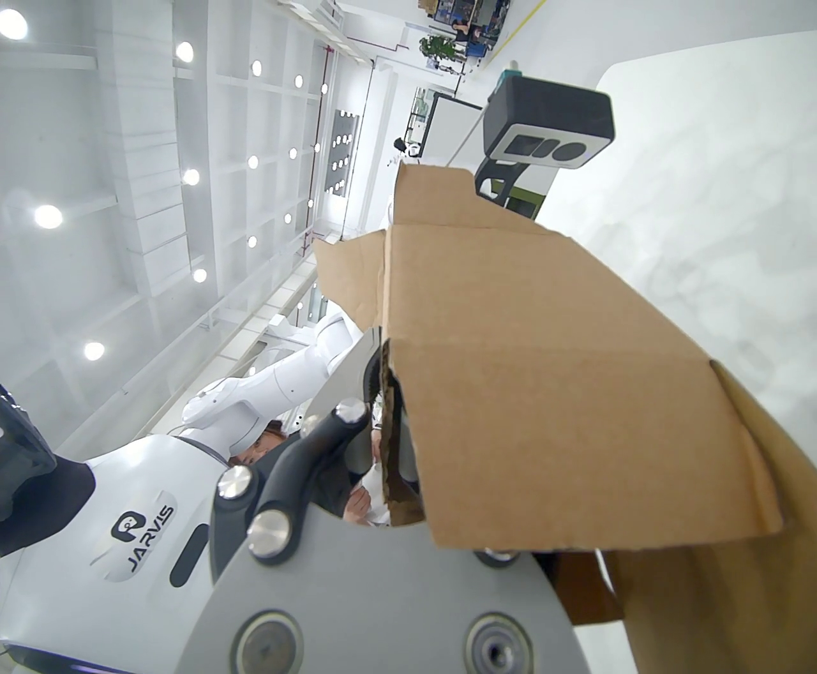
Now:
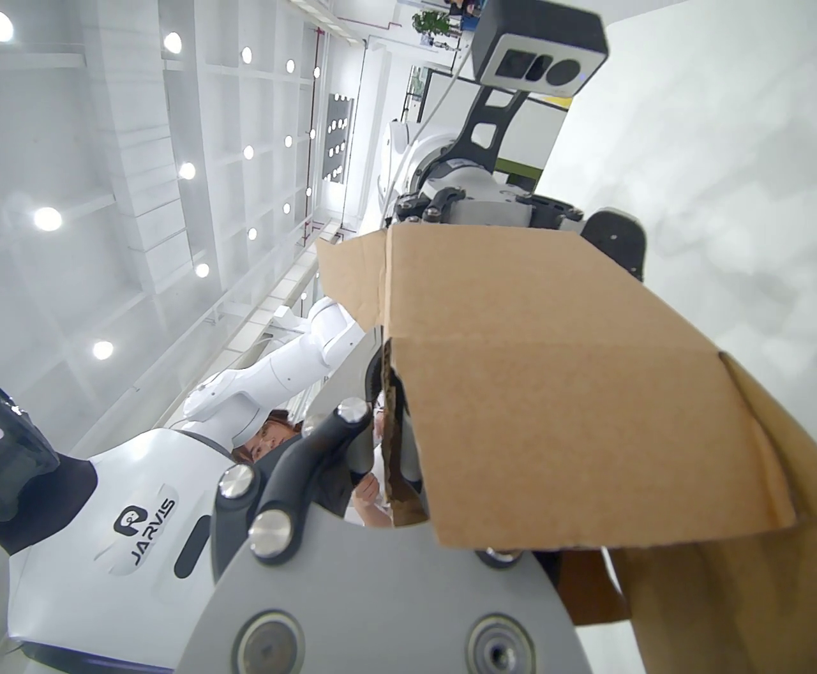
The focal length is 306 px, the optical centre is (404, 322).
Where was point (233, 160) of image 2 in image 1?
[237, 169]
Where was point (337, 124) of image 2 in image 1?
[341, 139]
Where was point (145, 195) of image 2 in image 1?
[148, 199]
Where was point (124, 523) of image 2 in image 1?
[121, 529]
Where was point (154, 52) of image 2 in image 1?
[166, 60]
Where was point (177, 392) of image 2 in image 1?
[166, 397]
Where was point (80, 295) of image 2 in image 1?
[74, 295]
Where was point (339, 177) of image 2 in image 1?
[341, 190]
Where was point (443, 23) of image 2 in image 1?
[449, 48]
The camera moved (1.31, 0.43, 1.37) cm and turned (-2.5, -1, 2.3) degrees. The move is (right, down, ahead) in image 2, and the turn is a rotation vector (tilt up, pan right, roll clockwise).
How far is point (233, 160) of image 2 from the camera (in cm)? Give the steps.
Same point in image 1: (237, 169)
Lens distortion: small
Corrected for the turn = (237, 169) rotated by (2.5, 1, -2.3) degrees = (234, 160)
Shift in x = 234 - 233 = 1 px, too small to triangulate
Depth by eye: about 458.7 cm
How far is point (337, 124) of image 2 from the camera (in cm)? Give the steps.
Same point in image 1: (341, 139)
Lens distortion: small
Corrected for the turn = (341, 139) rotated by (2.5, 1, -2.3) degrees = (337, 124)
Shift in x = 337 - 337 = 0 px, too small to triangulate
Depth by eye: about 578.7 cm
